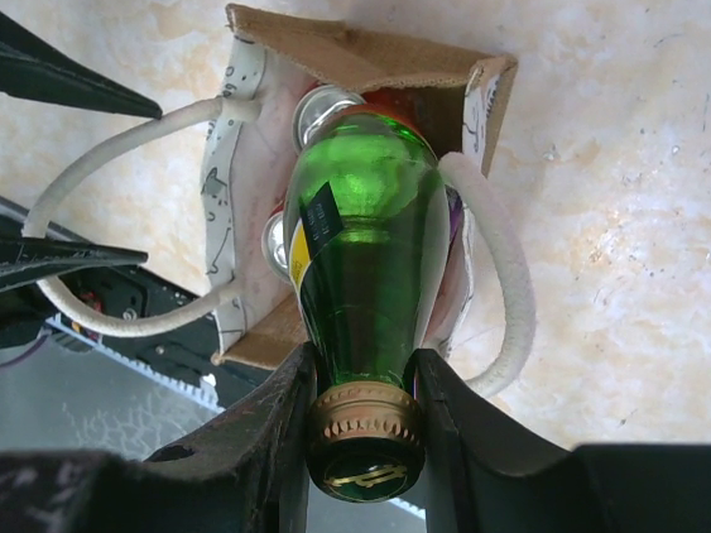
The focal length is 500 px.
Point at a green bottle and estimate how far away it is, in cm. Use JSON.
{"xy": [365, 214], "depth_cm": 15.7}
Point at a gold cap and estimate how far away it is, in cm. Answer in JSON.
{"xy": [365, 425], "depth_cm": 10.7}
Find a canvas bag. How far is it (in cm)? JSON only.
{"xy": [480, 77], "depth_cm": 22.2}
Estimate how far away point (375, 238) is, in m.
0.15
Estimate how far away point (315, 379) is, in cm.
10.9
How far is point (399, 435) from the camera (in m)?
0.11
